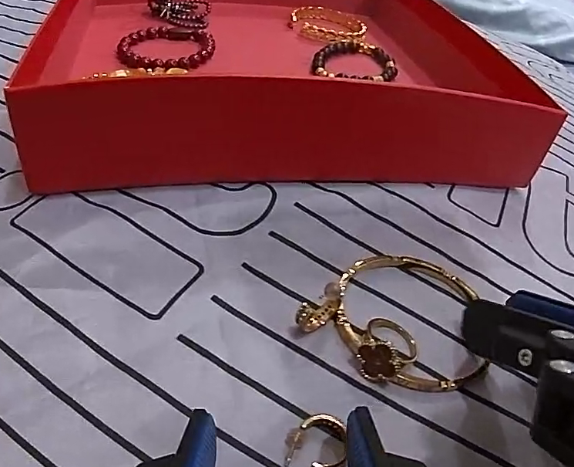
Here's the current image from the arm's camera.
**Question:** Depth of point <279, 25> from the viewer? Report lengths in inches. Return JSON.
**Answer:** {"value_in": 13.1}

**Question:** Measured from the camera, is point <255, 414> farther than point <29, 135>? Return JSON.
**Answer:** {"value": false}

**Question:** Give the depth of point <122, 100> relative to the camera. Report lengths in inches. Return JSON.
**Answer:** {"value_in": 5.9}

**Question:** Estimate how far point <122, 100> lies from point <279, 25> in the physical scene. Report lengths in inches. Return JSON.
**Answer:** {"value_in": 8.5}

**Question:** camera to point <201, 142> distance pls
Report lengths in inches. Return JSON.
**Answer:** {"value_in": 6.8}

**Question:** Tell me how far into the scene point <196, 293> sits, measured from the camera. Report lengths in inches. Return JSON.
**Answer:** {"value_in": 6.0}

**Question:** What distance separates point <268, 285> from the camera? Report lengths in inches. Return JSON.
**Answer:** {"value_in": 6.4}

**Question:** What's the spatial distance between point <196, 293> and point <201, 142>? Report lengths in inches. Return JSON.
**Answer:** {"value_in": 2.2}

